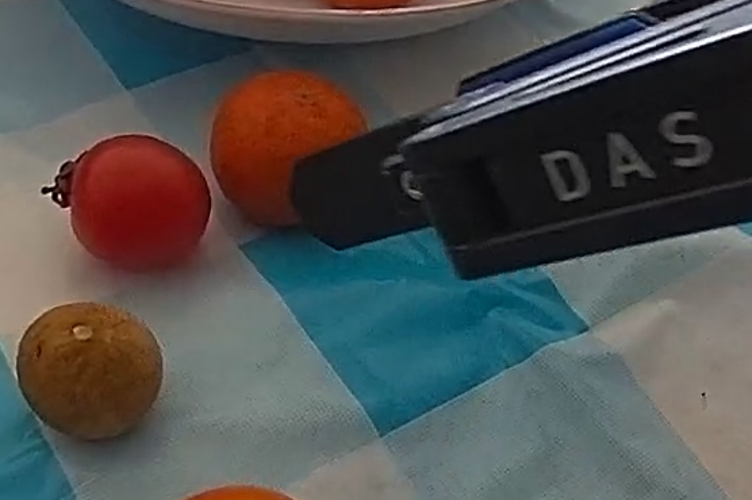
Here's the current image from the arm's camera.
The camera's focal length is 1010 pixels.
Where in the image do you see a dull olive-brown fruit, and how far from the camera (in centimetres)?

(x=89, y=369), 17.7 cm

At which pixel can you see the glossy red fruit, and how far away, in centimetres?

(x=142, y=196), 20.2 cm

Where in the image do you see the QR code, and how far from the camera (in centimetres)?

not in this picture

